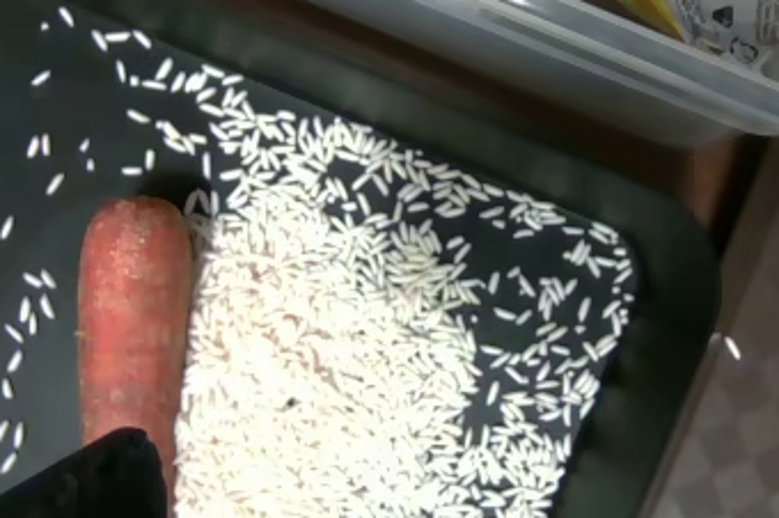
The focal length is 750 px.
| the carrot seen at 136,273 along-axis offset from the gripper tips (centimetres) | 9 |
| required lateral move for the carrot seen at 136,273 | left |
